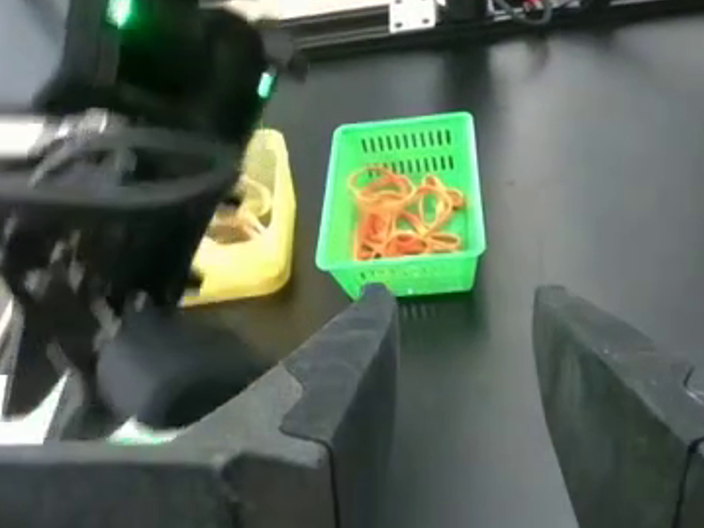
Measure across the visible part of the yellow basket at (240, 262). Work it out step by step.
Actual size ≈ 13.6 cm
Edges: (233, 300), (277, 133)
Size in pixels = √((277 − 233)² + (300 − 133)²) = 173 px
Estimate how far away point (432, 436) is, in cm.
39.1
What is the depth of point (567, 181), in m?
0.528
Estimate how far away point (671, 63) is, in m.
0.620
